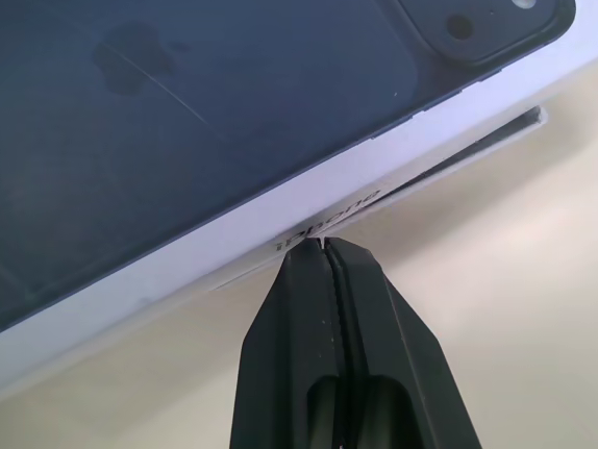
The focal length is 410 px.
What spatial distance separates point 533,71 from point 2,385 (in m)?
0.127

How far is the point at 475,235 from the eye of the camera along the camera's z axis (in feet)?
0.437

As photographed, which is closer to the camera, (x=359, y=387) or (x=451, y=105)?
(x=359, y=387)

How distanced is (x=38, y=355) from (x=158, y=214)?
0.035 m

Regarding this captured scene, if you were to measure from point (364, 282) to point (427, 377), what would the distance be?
19 mm

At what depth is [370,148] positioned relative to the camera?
8.5 centimetres

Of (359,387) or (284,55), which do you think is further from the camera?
(284,55)

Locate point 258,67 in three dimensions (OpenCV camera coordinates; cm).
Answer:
(-0.9, -3.4, 8.8)

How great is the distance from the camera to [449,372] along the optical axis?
0.208 ft

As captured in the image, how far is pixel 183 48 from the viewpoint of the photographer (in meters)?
0.086

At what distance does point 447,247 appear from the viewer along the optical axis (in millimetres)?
132

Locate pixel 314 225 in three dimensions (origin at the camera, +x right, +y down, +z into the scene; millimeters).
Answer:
(3, 0, 88)

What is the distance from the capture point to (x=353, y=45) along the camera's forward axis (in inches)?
3.56

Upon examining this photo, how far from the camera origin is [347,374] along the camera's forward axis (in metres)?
0.062

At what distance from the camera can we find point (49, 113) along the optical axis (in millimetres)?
82

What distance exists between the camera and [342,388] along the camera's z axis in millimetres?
62

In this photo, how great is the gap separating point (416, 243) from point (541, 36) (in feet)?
0.208

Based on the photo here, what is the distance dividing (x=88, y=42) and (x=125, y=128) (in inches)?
0.82

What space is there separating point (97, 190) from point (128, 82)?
2.3 cm

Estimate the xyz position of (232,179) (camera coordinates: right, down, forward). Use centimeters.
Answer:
(-1.4, -0.9, 8.6)
